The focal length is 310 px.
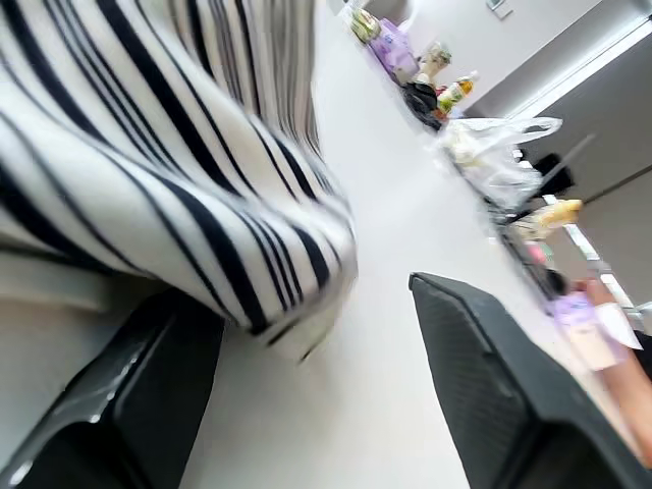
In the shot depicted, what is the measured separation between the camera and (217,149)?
78 millimetres

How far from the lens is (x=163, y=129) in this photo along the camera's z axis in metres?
0.071

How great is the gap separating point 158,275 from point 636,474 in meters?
0.083

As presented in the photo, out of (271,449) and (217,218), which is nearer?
(217,218)

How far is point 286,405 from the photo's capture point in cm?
9.8

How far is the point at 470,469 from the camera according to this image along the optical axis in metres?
0.066

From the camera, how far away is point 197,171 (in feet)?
0.244

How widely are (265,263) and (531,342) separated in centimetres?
5.6

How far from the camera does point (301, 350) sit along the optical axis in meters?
0.097

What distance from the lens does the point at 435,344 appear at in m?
0.082

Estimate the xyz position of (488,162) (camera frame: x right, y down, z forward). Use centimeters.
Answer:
(40.4, -24.7, 76.6)

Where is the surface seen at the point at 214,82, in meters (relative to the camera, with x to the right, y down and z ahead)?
(-0.030, -0.049, 0.083)

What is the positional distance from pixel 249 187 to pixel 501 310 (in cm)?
6.7

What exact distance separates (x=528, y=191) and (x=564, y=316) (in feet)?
0.989

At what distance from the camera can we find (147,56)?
69 millimetres

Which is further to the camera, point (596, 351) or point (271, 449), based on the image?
point (596, 351)

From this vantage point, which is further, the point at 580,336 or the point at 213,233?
the point at 580,336
